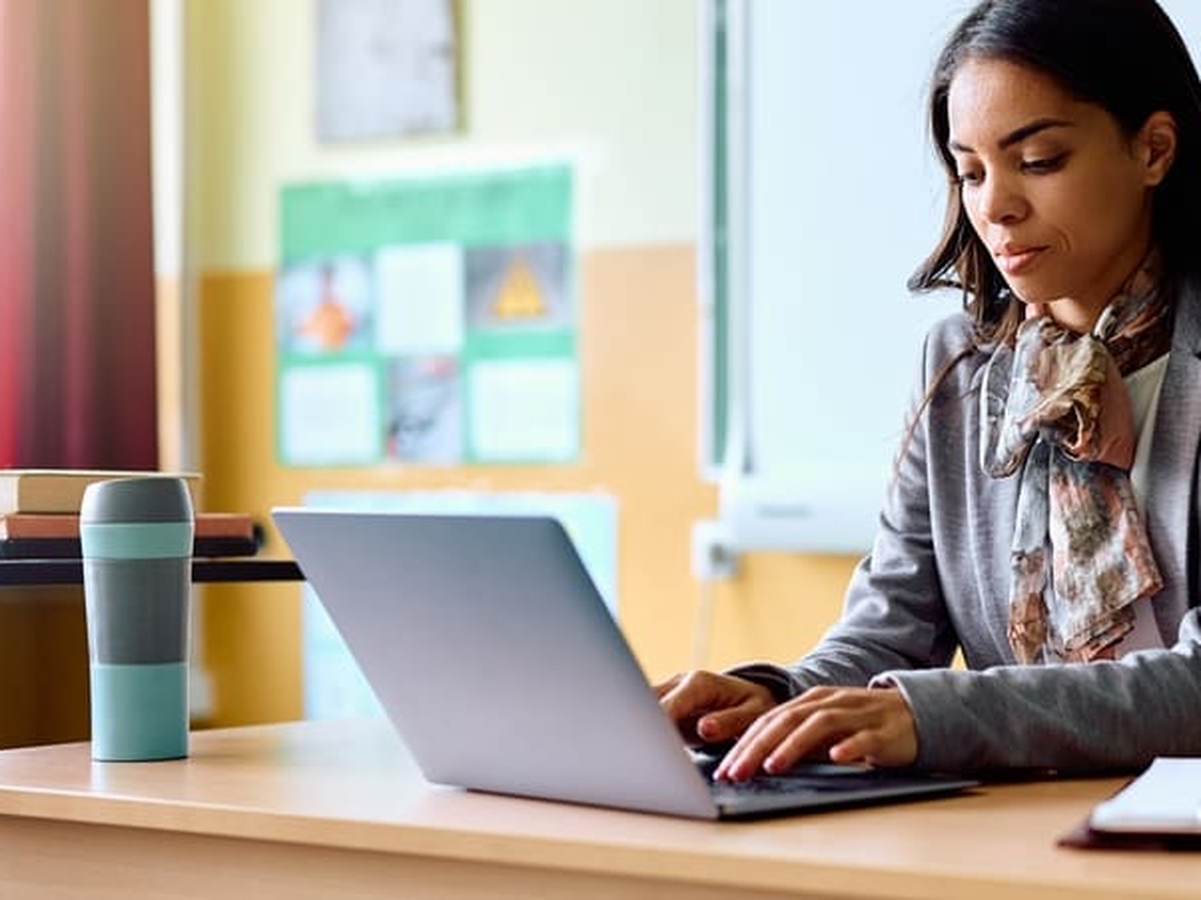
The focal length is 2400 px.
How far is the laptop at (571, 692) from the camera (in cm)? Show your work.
Endpoints: (277, 512), (970, 784)
Physical size ≈ 38.5 cm
Size in the image = sqrt((970 - 277)^2 + (784 - 512)^2) = 744 px
Distance from the camera = focal length * physical size / size in the image = 2400 * 38.5 / 744 = 124.2 cm
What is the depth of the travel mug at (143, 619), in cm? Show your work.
Endpoints: (136, 476), (136, 761)
Physical size ≈ 18.2 cm
Size in the image = 761 - 476 = 285 px
Distance from the camera = focal length * physical size / size in the image = 2400 * 18.2 / 285 = 153.3 cm
